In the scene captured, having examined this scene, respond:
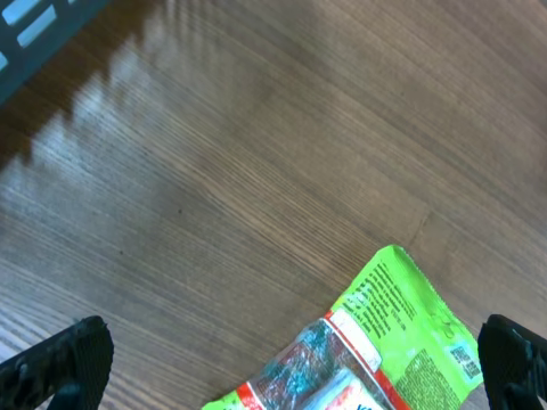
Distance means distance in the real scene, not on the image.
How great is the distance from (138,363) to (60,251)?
0.085m

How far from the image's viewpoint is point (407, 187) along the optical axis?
0.995 ft

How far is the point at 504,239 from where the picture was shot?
32.0cm

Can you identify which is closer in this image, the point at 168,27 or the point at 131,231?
the point at 131,231

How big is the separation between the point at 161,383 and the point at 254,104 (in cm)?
20.3

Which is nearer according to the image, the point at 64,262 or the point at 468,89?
the point at 64,262

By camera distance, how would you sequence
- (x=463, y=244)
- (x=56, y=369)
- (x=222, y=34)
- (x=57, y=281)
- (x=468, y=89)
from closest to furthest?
1. (x=56, y=369)
2. (x=57, y=281)
3. (x=222, y=34)
4. (x=463, y=244)
5. (x=468, y=89)

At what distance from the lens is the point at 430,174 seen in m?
0.311

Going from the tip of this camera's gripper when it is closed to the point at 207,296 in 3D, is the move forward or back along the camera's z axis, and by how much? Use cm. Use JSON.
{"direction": "forward", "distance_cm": 15.8}

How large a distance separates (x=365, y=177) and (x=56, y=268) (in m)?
0.225

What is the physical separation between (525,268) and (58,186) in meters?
0.381

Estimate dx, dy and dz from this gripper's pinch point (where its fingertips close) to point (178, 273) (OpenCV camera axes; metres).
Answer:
(-0.068, 0.012, 0.155)

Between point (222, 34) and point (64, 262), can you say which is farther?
point (222, 34)

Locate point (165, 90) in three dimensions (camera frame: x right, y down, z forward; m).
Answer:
(-0.076, -0.081, 0.267)

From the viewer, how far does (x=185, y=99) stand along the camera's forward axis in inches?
10.61

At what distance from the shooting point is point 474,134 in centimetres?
33.0

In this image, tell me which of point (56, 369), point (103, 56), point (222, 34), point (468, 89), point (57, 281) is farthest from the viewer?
point (468, 89)

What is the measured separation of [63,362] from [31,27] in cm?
19.3

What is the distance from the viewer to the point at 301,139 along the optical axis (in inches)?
11.30

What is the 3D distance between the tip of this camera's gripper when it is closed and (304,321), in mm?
178

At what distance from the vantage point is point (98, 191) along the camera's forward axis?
9.70 inches

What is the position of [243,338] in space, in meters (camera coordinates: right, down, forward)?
(-0.020, 0.091, 0.254)

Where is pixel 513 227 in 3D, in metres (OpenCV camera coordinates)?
(0.221, 0.020, 0.324)

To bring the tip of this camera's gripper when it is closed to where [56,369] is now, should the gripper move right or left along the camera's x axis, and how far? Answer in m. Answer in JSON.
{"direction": "left", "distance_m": 0.049}

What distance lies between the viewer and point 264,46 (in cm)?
29.2

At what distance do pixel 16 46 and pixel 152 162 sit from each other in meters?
0.094

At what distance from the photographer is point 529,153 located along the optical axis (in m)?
0.343
